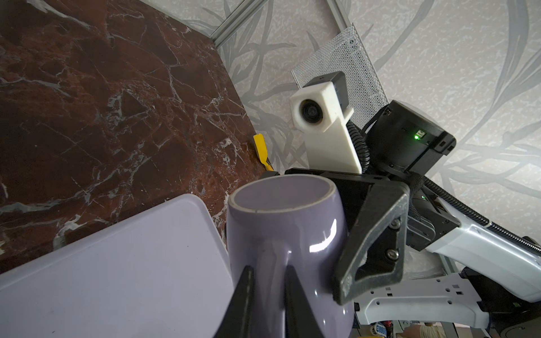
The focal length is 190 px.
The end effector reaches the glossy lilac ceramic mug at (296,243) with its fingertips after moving 1.4 cm right, 1.2 cm up and 0.9 cm forward.
